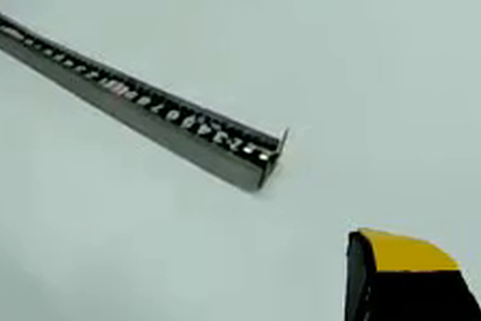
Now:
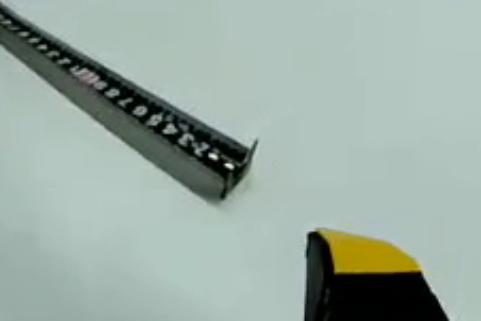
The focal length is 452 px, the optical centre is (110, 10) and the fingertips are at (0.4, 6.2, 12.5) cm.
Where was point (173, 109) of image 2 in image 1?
[204, 111]
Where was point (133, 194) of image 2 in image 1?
[174, 191]
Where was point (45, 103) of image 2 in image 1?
[75, 114]
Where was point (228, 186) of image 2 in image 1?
[265, 175]
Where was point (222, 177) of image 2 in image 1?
[259, 167]
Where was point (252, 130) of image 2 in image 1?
[278, 123]
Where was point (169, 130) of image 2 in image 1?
[203, 130]
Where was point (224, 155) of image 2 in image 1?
[258, 147]
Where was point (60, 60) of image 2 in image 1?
[88, 74]
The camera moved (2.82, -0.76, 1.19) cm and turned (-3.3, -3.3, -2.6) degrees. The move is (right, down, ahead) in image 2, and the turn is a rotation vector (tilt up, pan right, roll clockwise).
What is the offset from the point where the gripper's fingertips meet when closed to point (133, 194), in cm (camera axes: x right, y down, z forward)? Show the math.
Match in image 1: (174, 191)
Lens distortion: large, but it has little effect on this depth
Corrected for the turn = (174, 191) rotated by (3.3, 3.3, 2.6) degrees = (192, 166)
Parallax in x = 192 − 133 = 59 px
Pixels from centre = 192 − 110 = 82 px
Depth = (focal length × move right − pixels from centre × move ahead) ÷ parallax = (452 × 2.82 − 82 × 1.19) ÷ 59 = (1274.64 − 97.58) ÷ 59 = 1177.06 ÷ 59 = 20.0 cm
Right of the camera ≈ 1.1 cm
Down from the camera ≈ 8.7 cm
From the fingertips = (right, down, depth) − fingertips = (1.1, 8.7, 20.0) − (0.4, 6.2, 12.5) = (0.7, 2.5, 7.5) cm
Would the fingertips close on that exact spot? no
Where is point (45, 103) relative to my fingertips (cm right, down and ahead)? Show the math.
Match in image 1: (75, 114)
Lens distortion: small
Corrected for the turn = (75, 114) rotated by (3.3, 3.3, 2.6) degrees = (97, 86)
Parallax in x = 97 − 45 = 52 px
Pixels from centre = 97 − 110 = -13 px
Depth = (focal length × move right − pixels from centre × move ahead) ÷ parallax = (452 × 2.82 − (-13) × 1.19) ÷ 52 = (1274.64 − (-15.47)) ÷ 52 = 1290.11 ÷ 52 = 24.8 cm
Right of the camera = (x − centre x) × depth ÷ focal length = (45 − 110) × 24.8 ÷ 452 = -3.6 cm
Down from the camera = (y − centre y) × depth ÷ focal length = (103 − 10) × 24.8 ÷ 452 = 5.1 cm
From the fingertips = (right, down, depth) − fingertips = (-3.6, 5.1, 24.8) − (0.4, 6.2, 12.5) = (-4.0, -1.1, 12.3) cm
Would the fingertips close on that exact spot? no
